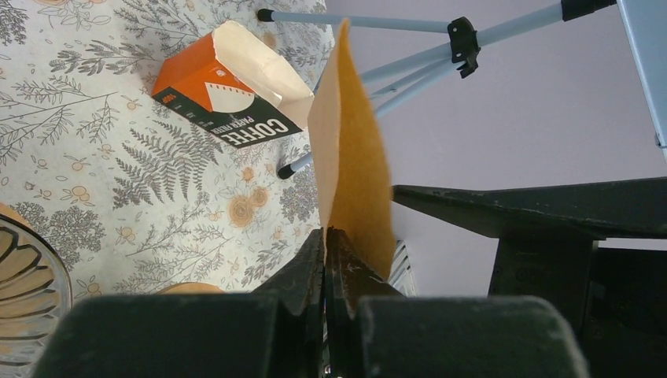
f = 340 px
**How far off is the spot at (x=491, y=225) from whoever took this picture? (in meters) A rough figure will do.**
~0.16 meters

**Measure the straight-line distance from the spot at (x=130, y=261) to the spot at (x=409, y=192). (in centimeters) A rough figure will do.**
~33 centimeters

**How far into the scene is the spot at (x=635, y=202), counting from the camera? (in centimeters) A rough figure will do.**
~12 centimeters

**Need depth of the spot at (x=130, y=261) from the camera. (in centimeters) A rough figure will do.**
~36 centimeters

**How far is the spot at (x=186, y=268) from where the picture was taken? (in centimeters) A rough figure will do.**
~41 centimeters

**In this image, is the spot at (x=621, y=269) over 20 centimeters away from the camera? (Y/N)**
N

